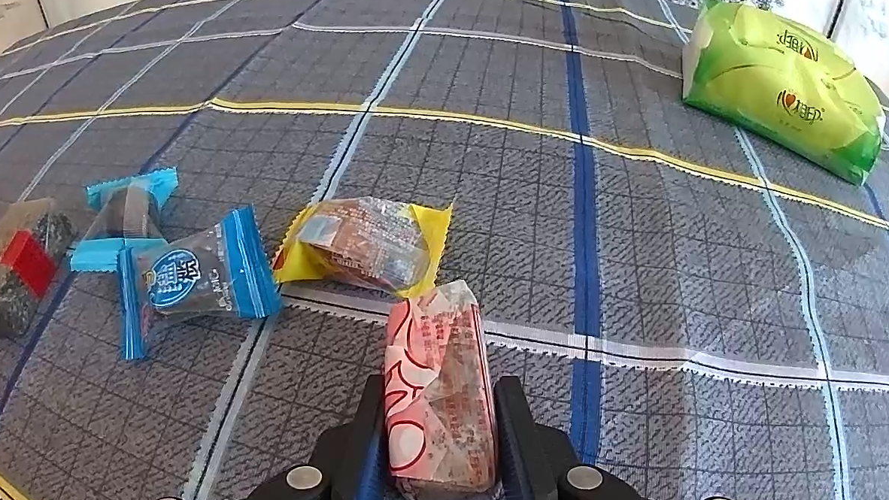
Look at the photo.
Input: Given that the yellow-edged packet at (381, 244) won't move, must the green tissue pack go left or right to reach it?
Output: left
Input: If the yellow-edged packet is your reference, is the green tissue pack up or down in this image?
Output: up
